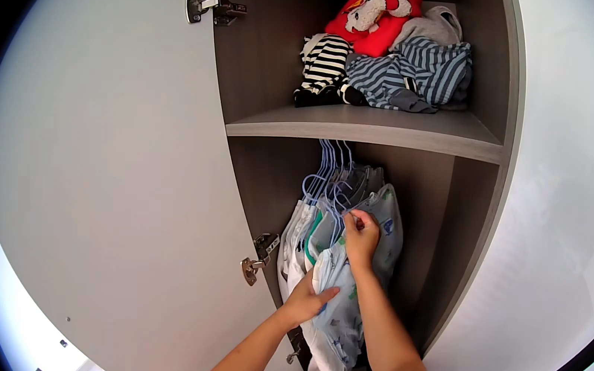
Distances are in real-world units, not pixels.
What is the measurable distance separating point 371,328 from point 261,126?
1.215 ft

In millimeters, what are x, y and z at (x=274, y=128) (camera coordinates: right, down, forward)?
(-26, -66, 259)

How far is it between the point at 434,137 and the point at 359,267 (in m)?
0.305

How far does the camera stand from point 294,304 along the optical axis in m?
0.355

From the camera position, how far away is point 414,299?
0.870 meters

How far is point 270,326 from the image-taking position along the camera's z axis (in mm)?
325

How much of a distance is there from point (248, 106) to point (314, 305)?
0.355 m

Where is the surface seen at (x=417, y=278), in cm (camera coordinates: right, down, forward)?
(51.8, 40.1, 83.5)

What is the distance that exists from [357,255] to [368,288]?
2.73 inches

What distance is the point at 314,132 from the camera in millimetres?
232

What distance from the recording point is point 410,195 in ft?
2.334

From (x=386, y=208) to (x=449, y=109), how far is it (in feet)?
0.968

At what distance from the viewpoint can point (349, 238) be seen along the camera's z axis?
1.431ft

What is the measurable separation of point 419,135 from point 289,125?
0.136 metres

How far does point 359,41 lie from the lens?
38.4 centimetres

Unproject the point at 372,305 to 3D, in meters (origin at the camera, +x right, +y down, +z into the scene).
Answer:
(0.129, 0.210, 0.346)

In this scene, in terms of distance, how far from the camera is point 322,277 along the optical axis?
0.401 metres

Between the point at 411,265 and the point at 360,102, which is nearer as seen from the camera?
the point at 360,102

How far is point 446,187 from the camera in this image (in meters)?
0.653
